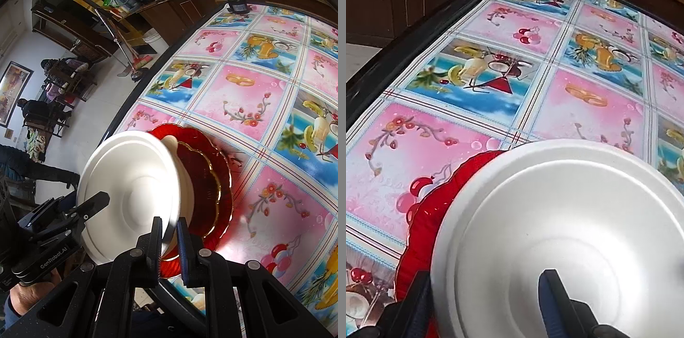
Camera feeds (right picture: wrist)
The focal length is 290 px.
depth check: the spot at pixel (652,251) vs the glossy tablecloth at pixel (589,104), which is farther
The glossy tablecloth at pixel (589,104)
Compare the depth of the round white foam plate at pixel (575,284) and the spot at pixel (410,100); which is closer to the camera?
The round white foam plate at pixel (575,284)
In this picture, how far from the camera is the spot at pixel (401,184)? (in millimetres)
236mm
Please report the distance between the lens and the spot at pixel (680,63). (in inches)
19.6in
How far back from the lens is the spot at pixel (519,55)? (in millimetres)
375mm
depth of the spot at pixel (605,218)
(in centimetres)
17.4cm
